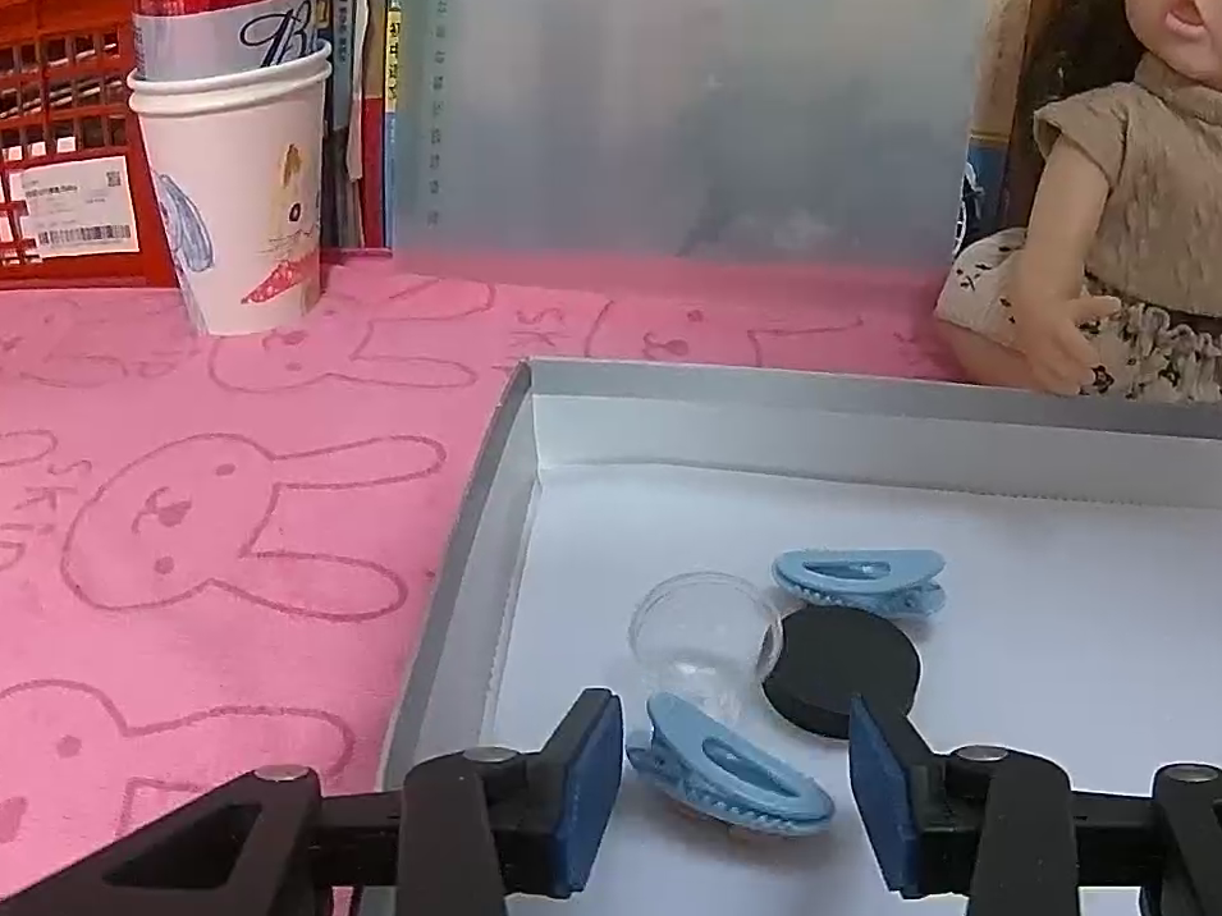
With the gripper opened to 30 mm, will the light blue hair clip located at (708, 769) fit between the fingers? (yes/no)
Answer:
yes
In this image, which is closer: the light blue hair clip located at (708, 769) or the white tray?
Answer:
the light blue hair clip
what depth is the paper cup at
Answer:
271 mm
At what distance from the camera does the red basket located at (26, 64) appear?
Answer:
290 mm
Need the light blue hair clip located at (708, 769)'s length.
Answer:
34 mm
